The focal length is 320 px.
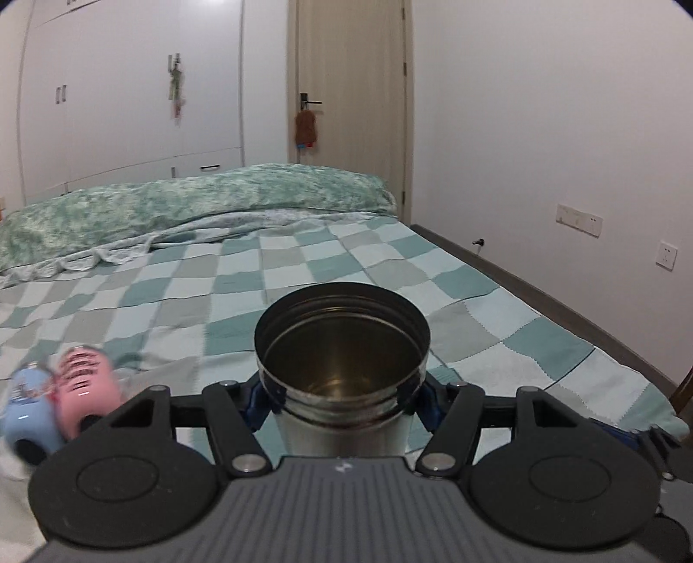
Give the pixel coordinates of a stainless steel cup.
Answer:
(342, 346)

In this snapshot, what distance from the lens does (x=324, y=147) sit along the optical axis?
6.753ft

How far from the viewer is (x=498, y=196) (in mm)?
1619

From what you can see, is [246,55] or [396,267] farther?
[246,55]

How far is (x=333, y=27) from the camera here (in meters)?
1.689

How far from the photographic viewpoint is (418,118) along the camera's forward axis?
213.4cm

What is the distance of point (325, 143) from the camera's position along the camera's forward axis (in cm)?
205.1

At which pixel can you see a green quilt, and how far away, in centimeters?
(194, 203), 86.8 centimeters

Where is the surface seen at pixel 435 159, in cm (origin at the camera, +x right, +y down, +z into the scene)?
(61.4, -89.5, 208.2)

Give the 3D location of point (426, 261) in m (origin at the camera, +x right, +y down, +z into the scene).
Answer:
(0.163, -0.052, 0.651)

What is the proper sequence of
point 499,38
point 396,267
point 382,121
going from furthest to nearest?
point 382,121 → point 499,38 → point 396,267

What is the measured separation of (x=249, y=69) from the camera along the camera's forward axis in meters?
1.660

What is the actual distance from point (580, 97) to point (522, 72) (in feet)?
1.237

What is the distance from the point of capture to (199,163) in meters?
1.814

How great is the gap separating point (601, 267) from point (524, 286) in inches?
19.68

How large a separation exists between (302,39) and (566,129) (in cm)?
169.3

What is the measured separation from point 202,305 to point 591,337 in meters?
1.466

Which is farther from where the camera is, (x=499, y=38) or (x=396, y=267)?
(x=499, y=38)

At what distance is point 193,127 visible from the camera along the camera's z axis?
5.595 ft

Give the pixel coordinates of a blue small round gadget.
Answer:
[32, 415]
